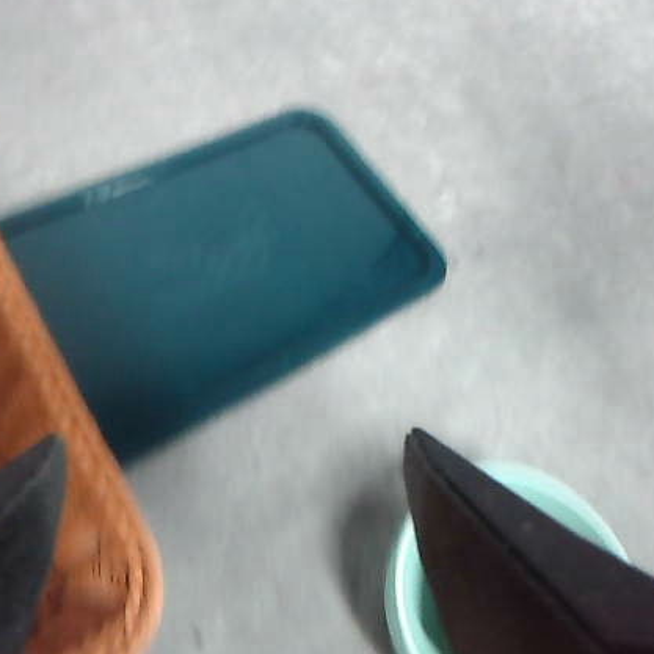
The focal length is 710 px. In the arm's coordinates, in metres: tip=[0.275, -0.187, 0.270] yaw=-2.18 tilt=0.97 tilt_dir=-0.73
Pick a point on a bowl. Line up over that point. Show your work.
Bowl: at (411, 617)
Where the gripper would land: (159, 628)
Gap right in the image ~ 0.128 m
Gap up in the image ~ 0.017 m
Image right, in the arm's axes = (cos(yaw), sin(yaw)) = (cos(-2.18), sin(-2.18)) = (-0.572, -0.820)
Image up, in the arm's axes = (-sin(yaw), cos(yaw)) = (0.820, -0.572)
Move = gap right * image right + gap up * image up = 0.128 * (-0.572, -0.820) + 0.017 * (0.820, -0.572) = (-0.059, -0.115) m
Target = tip + move = (0.275, -0.187) + (-0.059, -0.115) = (0.216, -0.302) m
Distance to move = sqrt((-0.059)**2 + (-0.115)**2) = 0.129 m
Lined up already (within 0.02 m)? 0.129 >= 0.02, so no
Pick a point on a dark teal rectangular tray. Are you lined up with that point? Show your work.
Dark teal rectangular tray: at (203, 272)
Where the gripper would land: (159, 628)
Gap right in the image ~ 0.018 m
Gap up in the image ~ 0.201 m
Image right, in the arm's axes = (cos(yaw), sin(yaw)) = (cos(-2.18), sin(-2.18)) = (-0.572, -0.820)
Image up, in the arm's axes = (-sin(yaw), cos(yaw)) = (0.820, -0.572)
Move = gap right * image right + gap up * image up = 0.018 * (-0.572, -0.820) + 0.201 * (0.820, -0.572) = (0.155, -0.130) m
Target = tip + move = (0.275, -0.187) + (0.155, -0.130) = (0.430, -0.317) m
Distance to move = sqrt(0.155**2 + (-0.130)**2) = 0.202 m
Lined up (within 0.02 m)? 0.202 >= 0.02, so no
